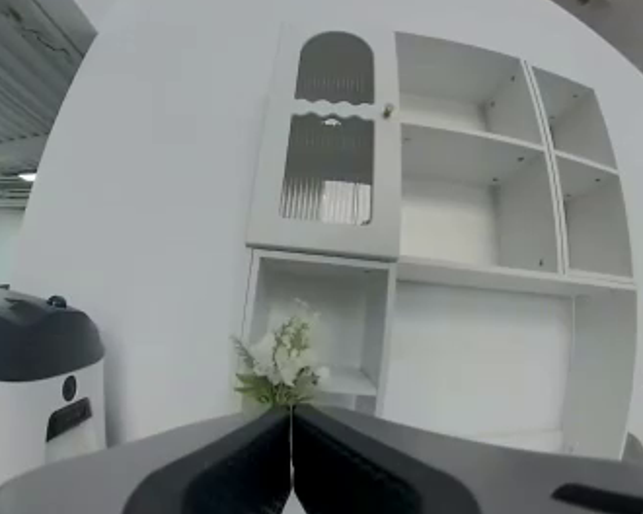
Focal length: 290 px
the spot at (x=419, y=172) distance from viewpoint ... 82.6 cm
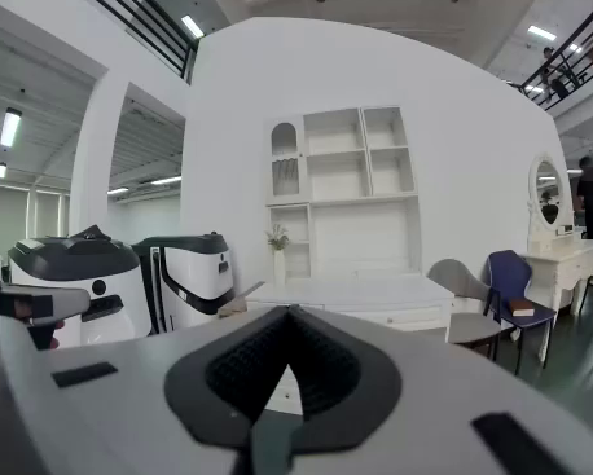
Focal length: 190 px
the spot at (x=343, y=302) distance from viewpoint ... 86.7 cm
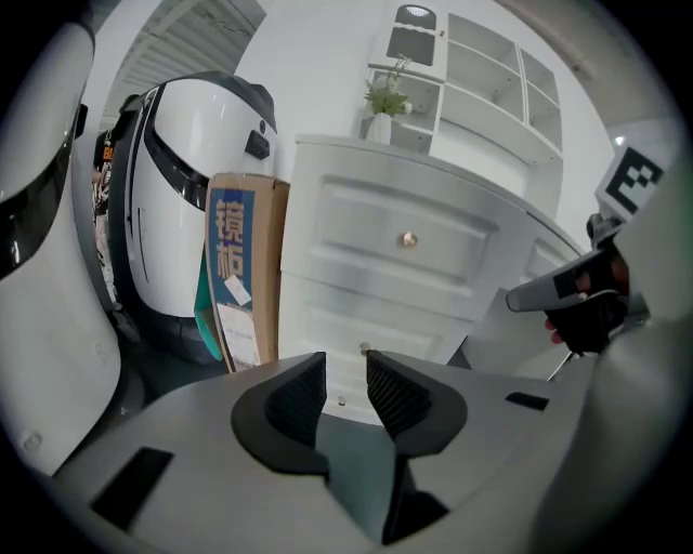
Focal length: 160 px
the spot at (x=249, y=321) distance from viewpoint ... 32.0 cm
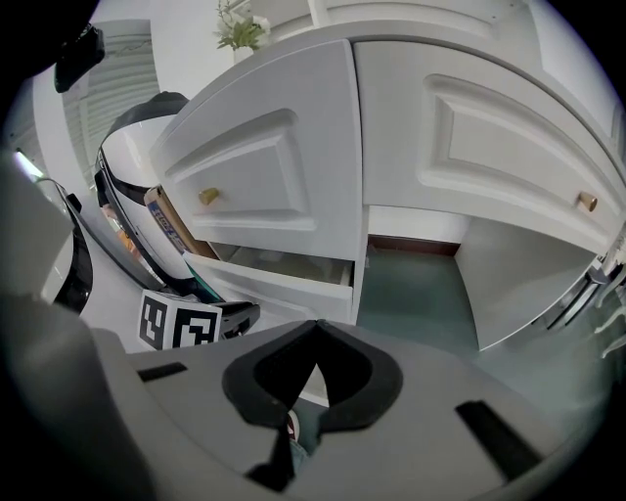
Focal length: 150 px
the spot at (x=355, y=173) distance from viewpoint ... 11.8 cm
